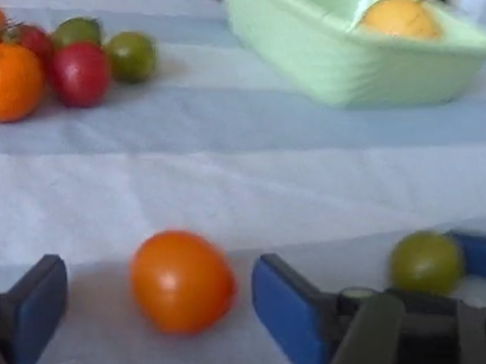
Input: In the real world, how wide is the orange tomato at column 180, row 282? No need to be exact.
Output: 3 cm
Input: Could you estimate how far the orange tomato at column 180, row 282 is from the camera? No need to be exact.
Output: 15 cm
